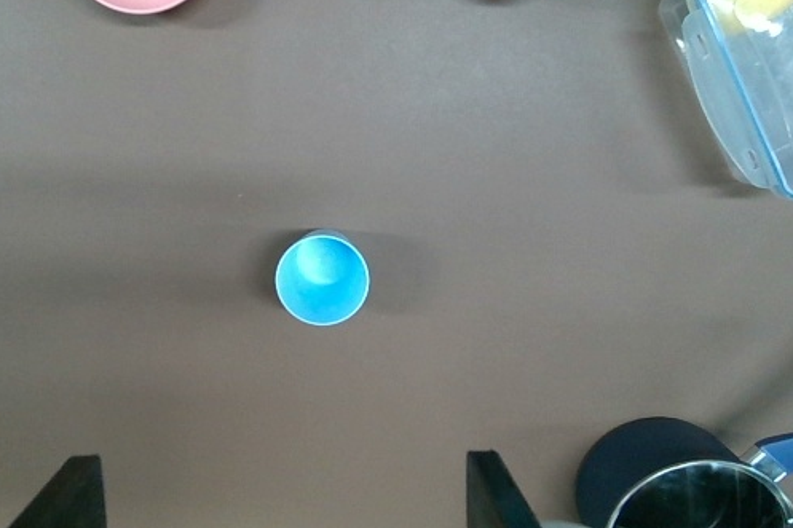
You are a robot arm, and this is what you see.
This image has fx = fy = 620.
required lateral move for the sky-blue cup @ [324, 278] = right
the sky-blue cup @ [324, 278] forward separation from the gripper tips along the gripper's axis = 16.8 inches
